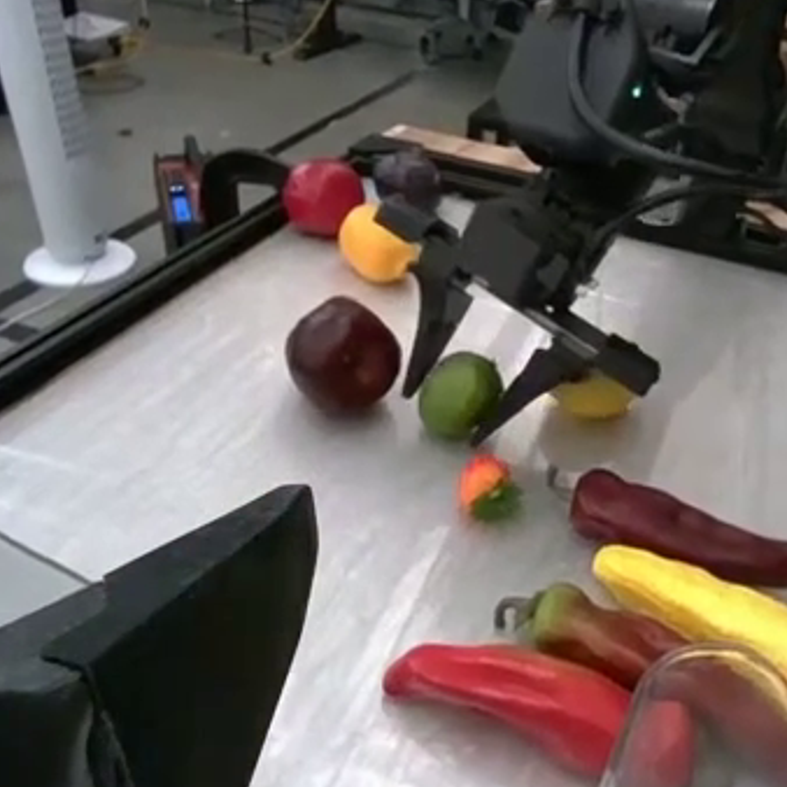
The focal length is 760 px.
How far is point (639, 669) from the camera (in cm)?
30.7
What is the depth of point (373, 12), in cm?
491.7
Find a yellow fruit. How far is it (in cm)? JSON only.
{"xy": [366, 252], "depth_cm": 58.5}
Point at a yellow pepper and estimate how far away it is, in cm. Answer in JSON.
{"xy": [718, 613], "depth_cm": 33.5}
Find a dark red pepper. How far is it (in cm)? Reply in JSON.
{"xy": [615, 641], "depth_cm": 31.5}
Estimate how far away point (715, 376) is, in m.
0.550
